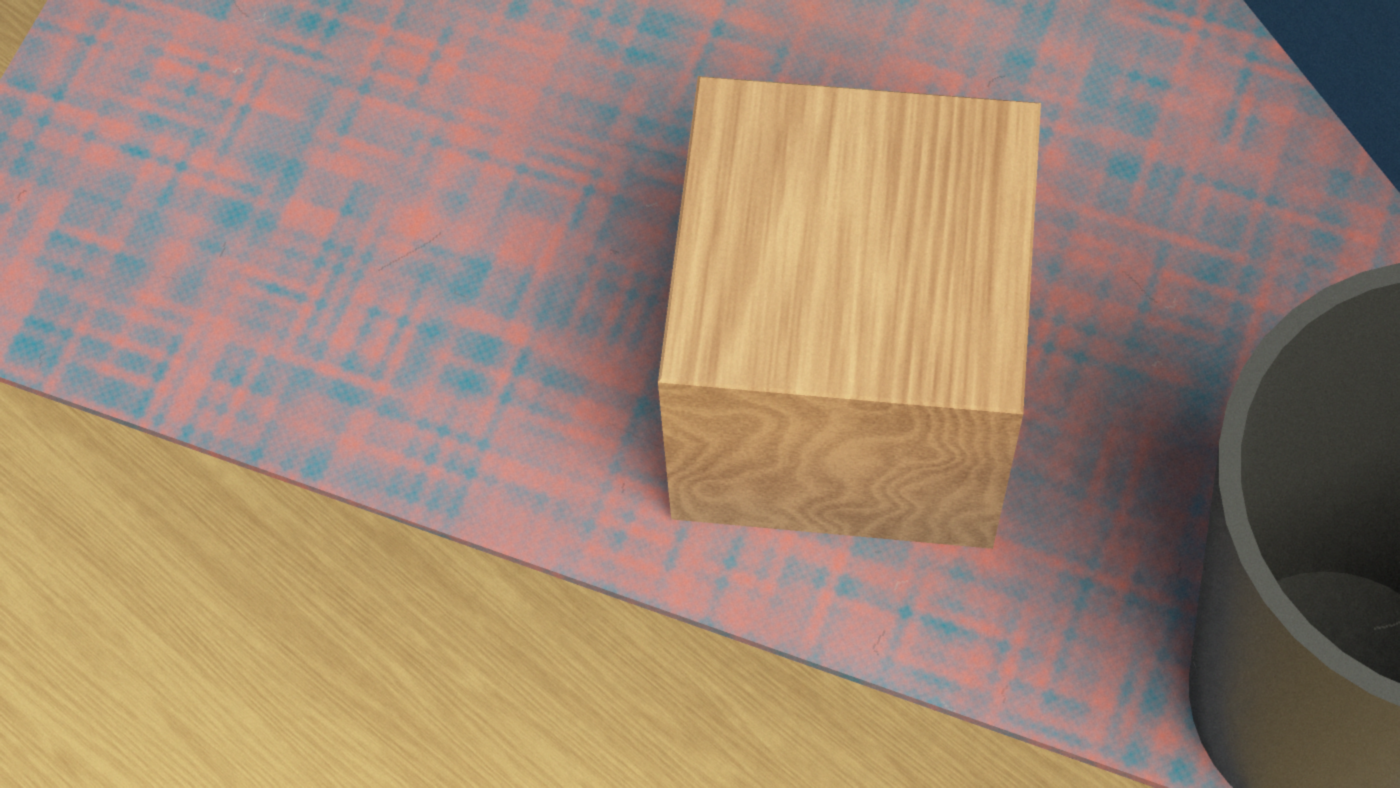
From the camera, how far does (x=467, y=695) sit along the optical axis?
1172mm

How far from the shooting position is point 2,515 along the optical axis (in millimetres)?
1220

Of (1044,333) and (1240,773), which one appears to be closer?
(1240,773)

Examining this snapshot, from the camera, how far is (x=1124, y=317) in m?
0.440

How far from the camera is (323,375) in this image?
0.439m

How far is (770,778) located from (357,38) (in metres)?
0.732

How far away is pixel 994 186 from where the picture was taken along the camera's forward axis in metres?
0.387

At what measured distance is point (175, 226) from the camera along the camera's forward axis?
45.4 centimetres

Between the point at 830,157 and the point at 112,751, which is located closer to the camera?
the point at 830,157

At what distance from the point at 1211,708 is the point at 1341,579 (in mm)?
45

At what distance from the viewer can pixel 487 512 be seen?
0.426 meters

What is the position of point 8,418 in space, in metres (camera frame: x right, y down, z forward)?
(-0.361, 0.013, 1.244)

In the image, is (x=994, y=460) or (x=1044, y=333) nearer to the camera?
(x=994, y=460)

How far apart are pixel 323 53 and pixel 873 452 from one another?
0.151 meters

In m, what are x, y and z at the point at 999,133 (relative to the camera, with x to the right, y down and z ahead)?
(0.049, -0.043, 0.391)

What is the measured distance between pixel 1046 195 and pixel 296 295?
143 millimetres

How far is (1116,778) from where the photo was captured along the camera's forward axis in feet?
3.757
